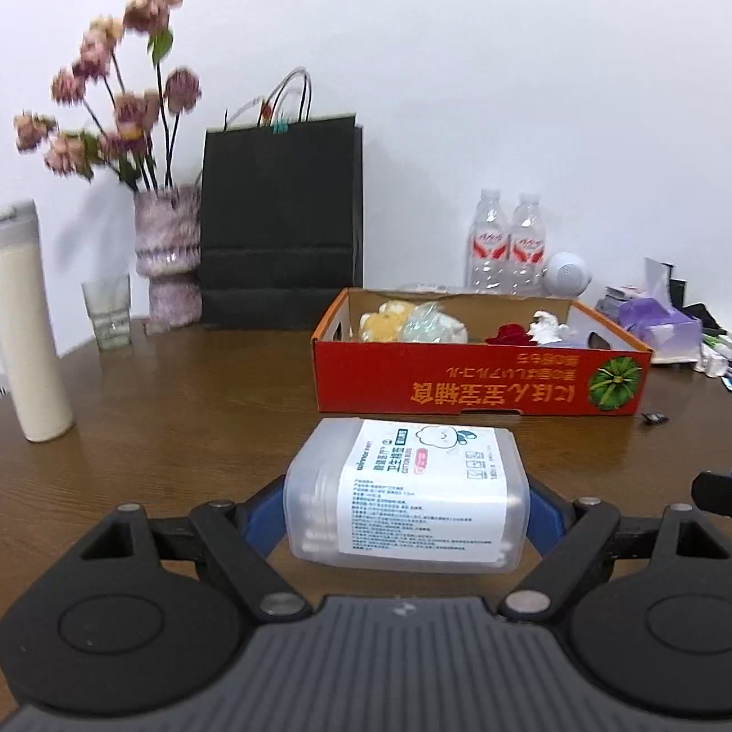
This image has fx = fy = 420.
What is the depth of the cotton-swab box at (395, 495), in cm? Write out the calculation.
True size ≈ 7.8 cm
Endpoints: (283, 488), (530, 505)
Apparent size = √((530 - 283)² + (505 - 488)²) = 248 px
Depth = focal length × true size / apparent size = 420 × 7.8 / 248 = 13.2 cm
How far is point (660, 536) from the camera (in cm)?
7.6
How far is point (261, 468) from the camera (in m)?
0.304
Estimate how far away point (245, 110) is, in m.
0.556
